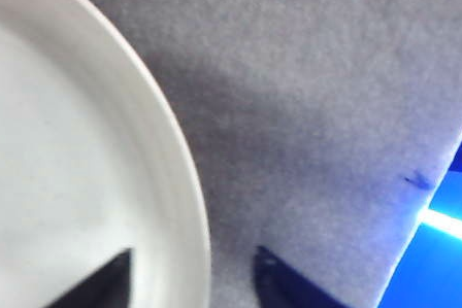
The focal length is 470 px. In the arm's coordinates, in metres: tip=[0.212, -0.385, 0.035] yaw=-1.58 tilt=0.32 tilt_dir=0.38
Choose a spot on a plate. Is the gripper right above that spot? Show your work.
Plate: at (25, 157)
Spot straight below the gripper: (196, 259)
Error right in the picture ≈ -0.056 m
Error up in the picture ≈ 0.030 m
Picture right, in the arm's axes = (cos(yaw), sin(yaw)) = (cos(-1.58), sin(-1.58)) = (-0.009, -1.000)
Picture up, in the arm's axes = (-sin(yaw), cos(yaw)) = (1.000, -0.009)
Move = error right * picture right + error up * picture up = -0.056 * (-0.009, -1.000) + 0.030 * (1.000, -0.009) = (0.031, 0.056) m
Goal = tip + move = (0.212, -0.385) + (0.031, 0.056) = (0.243, -0.329) m
Distance to move = sqrt(0.031^2 + 0.056^2) = 0.064 m
Lined up (within 0.02 m)? 0.064 >= 0.02, so no
